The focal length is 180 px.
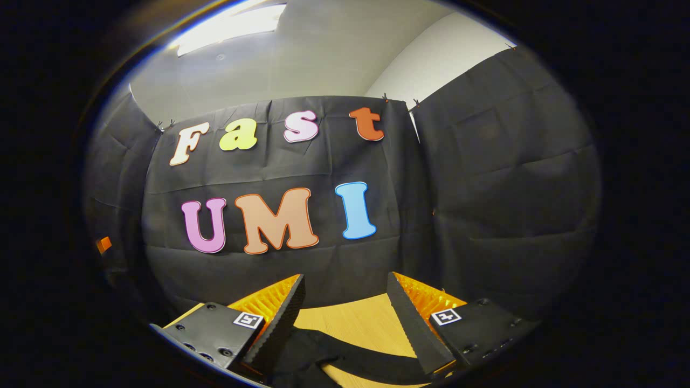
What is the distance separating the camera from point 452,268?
84.3 cm

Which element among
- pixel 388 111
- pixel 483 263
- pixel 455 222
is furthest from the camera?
pixel 388 111

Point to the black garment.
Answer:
(323, 359)

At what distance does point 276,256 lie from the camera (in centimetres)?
74.7

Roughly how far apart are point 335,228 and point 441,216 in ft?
2.13

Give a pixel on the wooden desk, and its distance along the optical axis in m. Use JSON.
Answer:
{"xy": [356, 324], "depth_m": 0.528}

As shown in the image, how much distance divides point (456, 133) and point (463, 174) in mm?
311

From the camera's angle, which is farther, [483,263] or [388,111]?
[388,111]

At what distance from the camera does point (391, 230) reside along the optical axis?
35.28 inches

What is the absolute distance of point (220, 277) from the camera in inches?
25.46

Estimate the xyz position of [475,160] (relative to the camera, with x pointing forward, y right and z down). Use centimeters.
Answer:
(72.4, 73.6, -30.8)

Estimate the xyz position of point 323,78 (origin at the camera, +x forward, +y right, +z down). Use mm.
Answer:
(2001, -261, -2290)

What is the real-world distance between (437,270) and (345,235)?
66.8 centimetres

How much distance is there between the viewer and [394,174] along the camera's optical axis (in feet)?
3.14

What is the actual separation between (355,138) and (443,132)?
60.0 cm

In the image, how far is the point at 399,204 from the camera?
935 millimetres

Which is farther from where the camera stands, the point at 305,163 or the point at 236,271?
the point at 305,163

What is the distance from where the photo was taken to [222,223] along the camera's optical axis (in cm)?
70.2

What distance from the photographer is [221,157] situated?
761 millimetres
